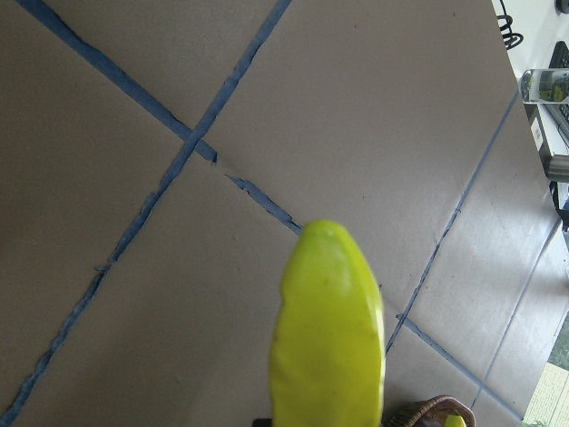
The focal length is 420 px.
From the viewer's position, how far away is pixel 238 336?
0.38 metres

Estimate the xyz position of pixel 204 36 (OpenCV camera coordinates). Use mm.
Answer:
(-57, -125, 301)

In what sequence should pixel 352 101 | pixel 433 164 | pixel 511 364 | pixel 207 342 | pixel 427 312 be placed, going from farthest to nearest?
pixel 511 364 → pixel 427 312 → pixel 433 164 → pixel 352 101 → pixel 207 342

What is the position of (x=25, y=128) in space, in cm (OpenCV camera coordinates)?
(-14.8, -4.9, 24.2)

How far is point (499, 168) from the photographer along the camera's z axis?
26.20 inches

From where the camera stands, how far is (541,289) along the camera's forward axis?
94.4cm

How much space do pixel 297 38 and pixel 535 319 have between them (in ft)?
3.03

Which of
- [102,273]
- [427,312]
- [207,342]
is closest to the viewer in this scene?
[102,273]

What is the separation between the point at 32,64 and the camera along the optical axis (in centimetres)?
23.7

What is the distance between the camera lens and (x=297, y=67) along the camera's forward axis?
36.0 cm

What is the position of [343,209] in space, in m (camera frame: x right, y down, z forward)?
(0.061, -0.004, 0.439)

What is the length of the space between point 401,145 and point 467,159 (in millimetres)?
164

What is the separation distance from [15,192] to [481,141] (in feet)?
1.88

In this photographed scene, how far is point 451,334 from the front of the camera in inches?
26.71

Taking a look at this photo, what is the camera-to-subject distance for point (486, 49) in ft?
1.84

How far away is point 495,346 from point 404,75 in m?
0.62

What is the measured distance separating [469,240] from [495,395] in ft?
1.49

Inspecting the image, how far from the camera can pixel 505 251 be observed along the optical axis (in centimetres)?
75.8

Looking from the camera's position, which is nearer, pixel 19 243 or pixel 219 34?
pixel 19 243

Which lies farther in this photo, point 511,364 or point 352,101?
point 511,364

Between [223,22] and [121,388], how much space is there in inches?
11.07

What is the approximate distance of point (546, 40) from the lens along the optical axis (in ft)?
2.99

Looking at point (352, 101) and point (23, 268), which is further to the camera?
point (352, 101)
